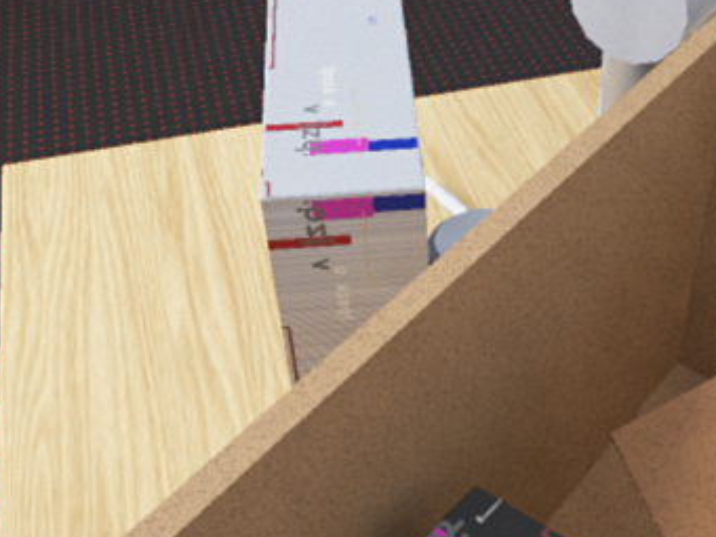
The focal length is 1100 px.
Which is the closer of the two, the surface at [559, 523] or the surface at [245, 118]?
The surface at [559, 523]
Which is the closer of the two, the surface at [565, 460] or the surface at [144, 424]?
The surface at [565, 460]
Which is the closer of the two, the surface at [394, 186] or the surface at [632, 60]?
The surface at [394, 186]
How far does the surface at [578, 504] lie from the point of view of this shot?
21.2 in
Find the real distance, not the image one, between the surface at [245, 118] and the surface at [578, 504].
71.2 in
How much distance lies between the surface at [144, 424] and the surface at [394, 186], point to point?
10.5 in
